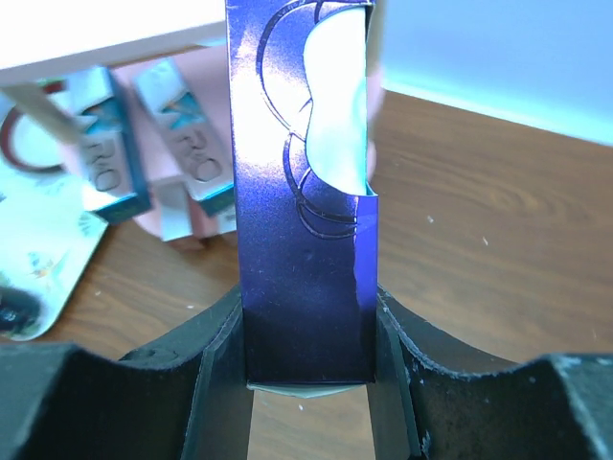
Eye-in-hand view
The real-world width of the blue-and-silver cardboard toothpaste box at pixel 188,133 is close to five centimetres.
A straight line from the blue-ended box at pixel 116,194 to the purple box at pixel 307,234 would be thirty-two centimetres long.
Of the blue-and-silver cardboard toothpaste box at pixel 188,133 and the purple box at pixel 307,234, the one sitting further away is the blue-and-silver cardboard toothpaste box.
